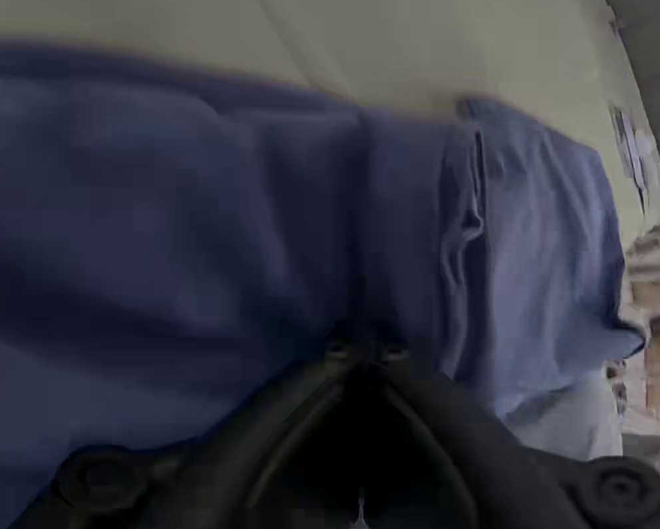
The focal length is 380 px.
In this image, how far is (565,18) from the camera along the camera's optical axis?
387mm

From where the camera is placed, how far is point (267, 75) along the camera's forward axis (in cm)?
11.9

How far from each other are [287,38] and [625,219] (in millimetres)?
588

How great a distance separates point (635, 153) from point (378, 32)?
2.357ft

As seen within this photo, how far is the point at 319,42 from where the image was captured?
0.13m

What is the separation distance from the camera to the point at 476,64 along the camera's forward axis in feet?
0.68

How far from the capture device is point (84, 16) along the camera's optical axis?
0.08 m

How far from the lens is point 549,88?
0.29 m

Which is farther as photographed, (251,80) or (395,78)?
(395,78)

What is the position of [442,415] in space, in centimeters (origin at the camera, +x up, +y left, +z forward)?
(-3.2, -2.2, 7.3)

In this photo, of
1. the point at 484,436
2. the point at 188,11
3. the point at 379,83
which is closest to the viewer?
the point at 484,436

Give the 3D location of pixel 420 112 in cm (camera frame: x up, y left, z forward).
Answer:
(7.3, -4.4, 16.9)

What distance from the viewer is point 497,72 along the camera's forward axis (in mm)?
225

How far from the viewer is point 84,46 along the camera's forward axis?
0.266 ft

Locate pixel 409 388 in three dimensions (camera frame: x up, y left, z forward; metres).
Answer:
(-0.029, -0.017, 0.083)

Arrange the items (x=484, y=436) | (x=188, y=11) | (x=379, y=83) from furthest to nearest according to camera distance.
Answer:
1. (x=379, y=83)
2. (x=188, y=11)
3. (x=484, y=436)

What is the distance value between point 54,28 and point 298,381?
11.6 cm

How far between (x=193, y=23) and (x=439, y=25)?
0.15 meters

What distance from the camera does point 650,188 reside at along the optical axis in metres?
0.61

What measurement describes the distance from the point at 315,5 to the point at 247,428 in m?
0.15

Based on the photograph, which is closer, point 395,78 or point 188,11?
point 188,11

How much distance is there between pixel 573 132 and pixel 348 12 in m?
0.31

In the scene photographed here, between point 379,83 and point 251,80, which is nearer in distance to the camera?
point 251,80
